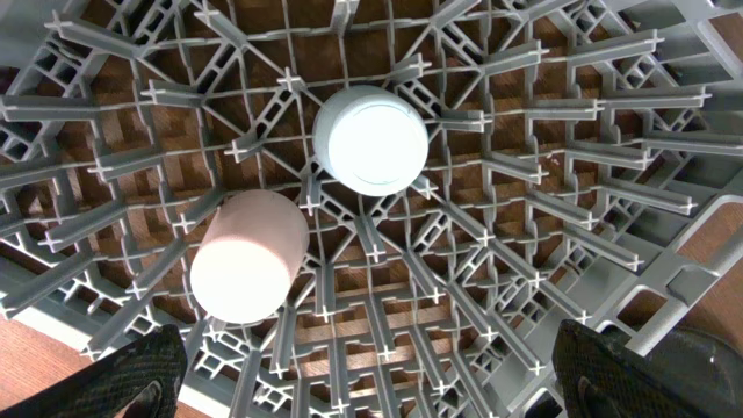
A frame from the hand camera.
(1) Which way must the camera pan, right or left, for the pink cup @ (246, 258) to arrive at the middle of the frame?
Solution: left
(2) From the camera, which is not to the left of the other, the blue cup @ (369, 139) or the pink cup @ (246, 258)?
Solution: the blue cup
